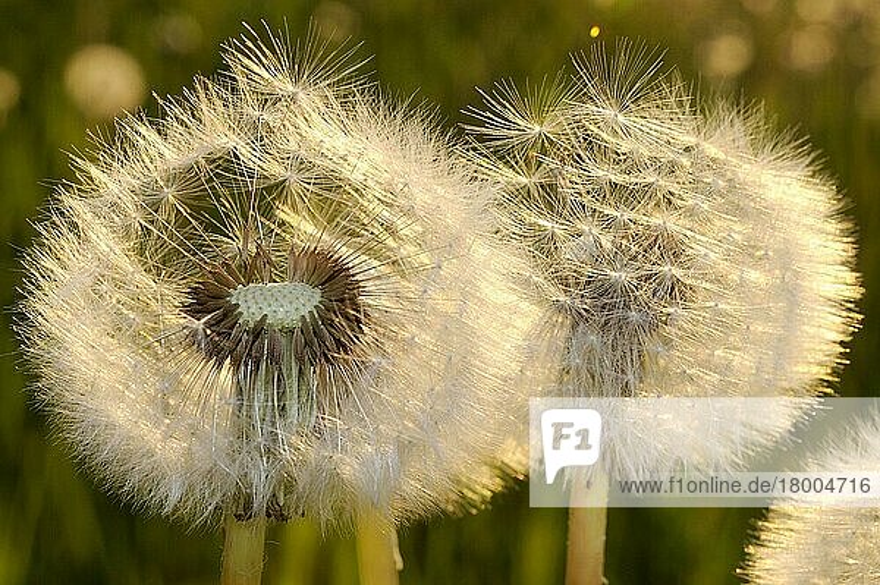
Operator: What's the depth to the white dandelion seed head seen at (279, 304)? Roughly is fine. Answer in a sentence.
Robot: The camera sees the white dandelion seed head seen at (279, 304) at a depth of 19 centimeters.
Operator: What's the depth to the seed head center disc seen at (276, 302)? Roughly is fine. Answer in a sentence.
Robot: The camera sees the seed head center disc seen at (276, 302) at a depth of 19 centimeters.
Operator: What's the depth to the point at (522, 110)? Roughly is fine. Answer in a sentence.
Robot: The camera sees the point at (522, 110) at a depth of 23 centimeters.
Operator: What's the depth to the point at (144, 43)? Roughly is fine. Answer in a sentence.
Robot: The camera sees the point at (144, 43) at a depth of 23 centimeters.
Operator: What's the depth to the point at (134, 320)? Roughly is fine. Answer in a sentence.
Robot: The camera sees the point at (134, 320) at a depth of 20 centimeters.
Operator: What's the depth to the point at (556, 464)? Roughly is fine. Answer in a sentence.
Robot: The camera sees the point at (556, 464) at a depth of 23 centimeters.
